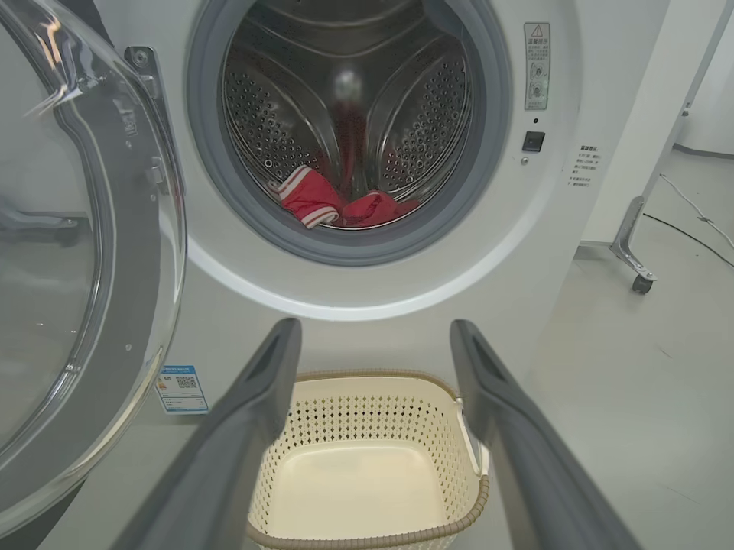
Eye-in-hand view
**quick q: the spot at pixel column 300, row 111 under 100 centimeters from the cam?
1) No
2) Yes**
2)

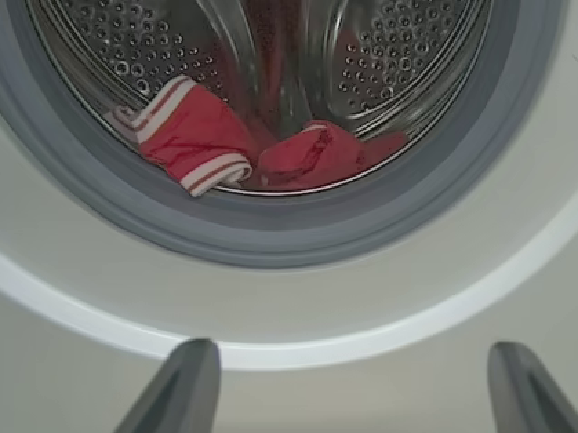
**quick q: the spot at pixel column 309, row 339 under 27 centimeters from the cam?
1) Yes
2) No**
2)

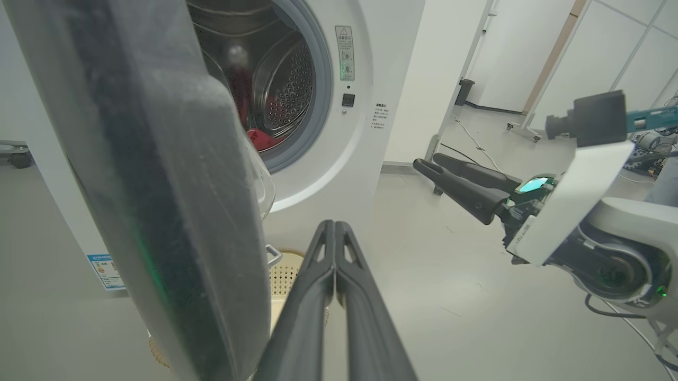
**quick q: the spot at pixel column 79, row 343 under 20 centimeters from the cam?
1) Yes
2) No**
2)

